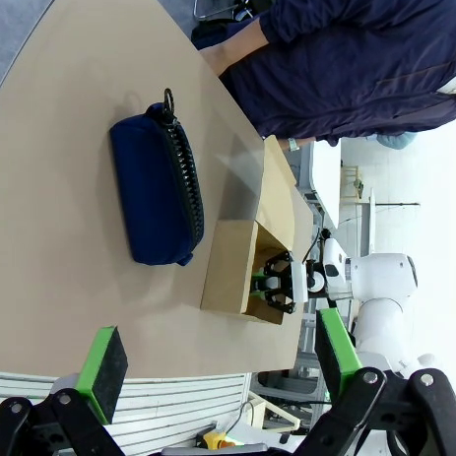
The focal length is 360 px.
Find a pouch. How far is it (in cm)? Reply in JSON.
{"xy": [157, 187], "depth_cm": 46.0}
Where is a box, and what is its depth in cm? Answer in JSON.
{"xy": [238, 269], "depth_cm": 65.7}
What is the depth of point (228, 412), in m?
1.050
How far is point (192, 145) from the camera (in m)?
0.638
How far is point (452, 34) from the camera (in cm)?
58.1
